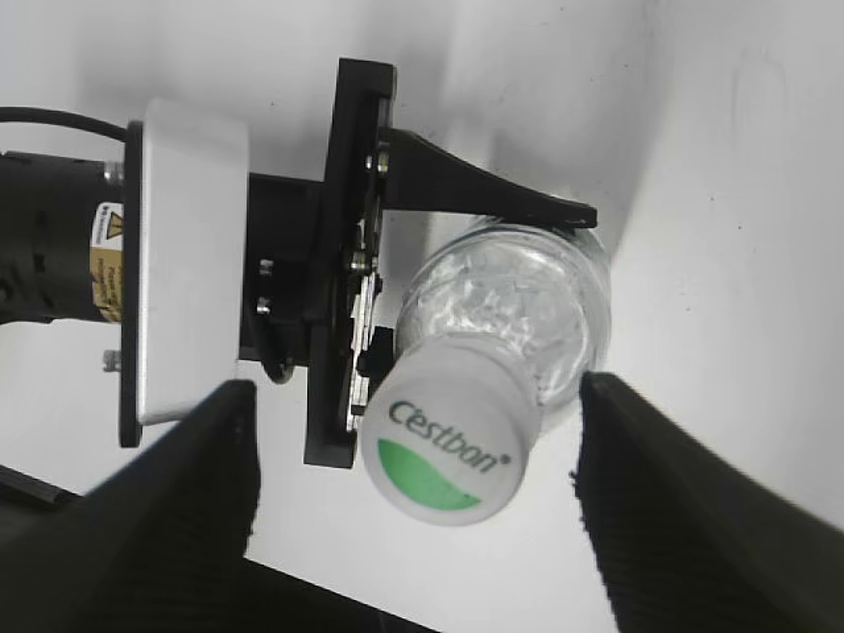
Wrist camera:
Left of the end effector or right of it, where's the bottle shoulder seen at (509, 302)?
With the gripper as reference, the bottle shoulder seen at (509, 302) sits to the right.
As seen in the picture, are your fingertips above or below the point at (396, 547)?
In the picture, the fingertips are above the point at (396, 547).
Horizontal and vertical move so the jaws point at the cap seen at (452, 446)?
Aligning the claw with the cap seen at (452, 446) in the tool frame takes 0.6 centimeters right and 0.0 centimeters down.
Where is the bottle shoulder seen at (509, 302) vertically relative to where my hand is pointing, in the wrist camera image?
In the eye-in-hand camera, the up/down gap between the gripper's aim and the bottle shoulder seen at (509, 302) is 0.2 centimeters up.
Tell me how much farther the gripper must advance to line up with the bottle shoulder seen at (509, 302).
Only counting the approach direction, the bottle shoulder seen at (509, 302) is forward of the fingertip plane by 5.0 centimeters.
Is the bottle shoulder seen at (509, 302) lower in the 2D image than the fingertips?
No.
